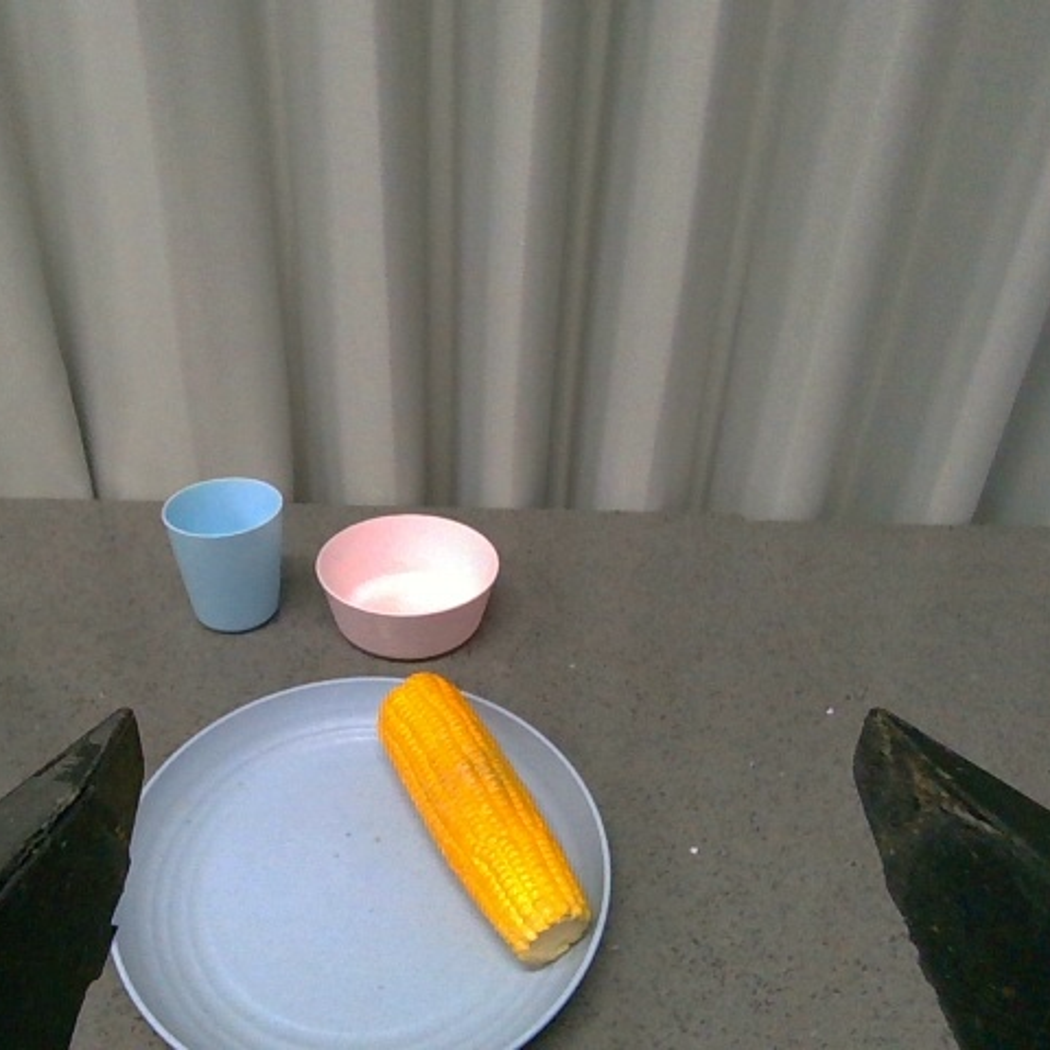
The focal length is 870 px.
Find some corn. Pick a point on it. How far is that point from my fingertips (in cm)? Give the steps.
Where the fingertips would meet: pixel (478, 731), depth ≈ 10.0 cm
Corn: pixel (493, 836), depth ≈ 37.7 cm
Forward = object depth − fingertip depth = 37.7 − 10.0 = 27.7 cm
Right of the fingertips ≈ 2.8 cm
Down from the fingertips ≈ 10.8 cm
Distance = √(forward² + right² + down²) = √(27.7² + 2.8² + 10.8²) = 29.9 cm
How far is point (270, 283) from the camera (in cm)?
66.4
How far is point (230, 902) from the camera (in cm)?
39.9
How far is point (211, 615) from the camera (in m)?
0.58
